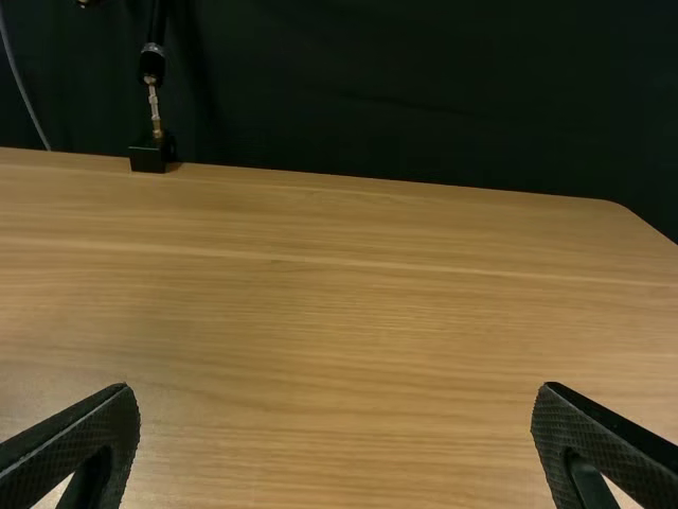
(1) whats closer to the camera the spot at pixel (x=329, y=487) or the dark curtain @ (x=424, y=95)
Solution: the spot at pixel (x=329, y=487)
(2) Give the 3D distance separating the spot at pixel (x=341, y=380) and the spot at pixel (x=186, y=261).
Solution: roughly 19.9 cm
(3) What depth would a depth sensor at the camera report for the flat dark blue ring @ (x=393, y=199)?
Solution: The camera can't see the flat dark blue ring from here.
(4) Could you check if the spot at pixel (x=619, y=372) is closer to the camera than 70 cm?
Solution: yep
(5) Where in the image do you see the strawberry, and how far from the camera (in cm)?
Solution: I can't find the strawberry in this picture.
